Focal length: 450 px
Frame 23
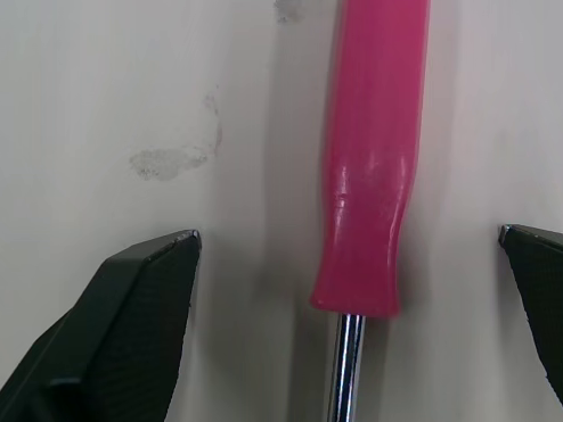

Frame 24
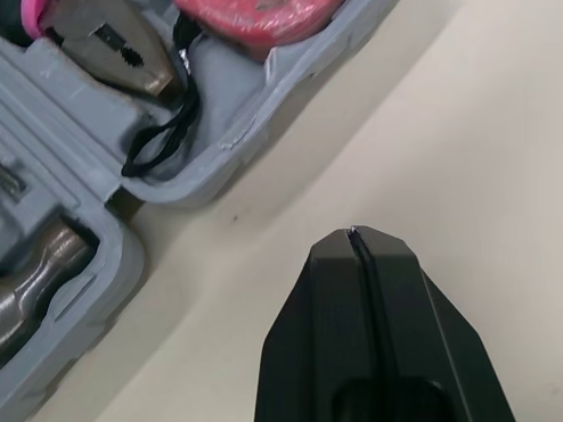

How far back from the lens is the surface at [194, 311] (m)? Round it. About 0.14 m.
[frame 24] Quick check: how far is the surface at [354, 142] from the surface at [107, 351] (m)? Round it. About 0.10 m.
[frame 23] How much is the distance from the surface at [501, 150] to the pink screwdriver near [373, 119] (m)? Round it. About 0.03 m.
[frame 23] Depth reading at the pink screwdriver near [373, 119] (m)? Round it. About 0.09 m.
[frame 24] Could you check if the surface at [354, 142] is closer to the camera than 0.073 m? No.
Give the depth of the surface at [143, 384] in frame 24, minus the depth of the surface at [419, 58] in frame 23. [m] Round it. 0.04 m.
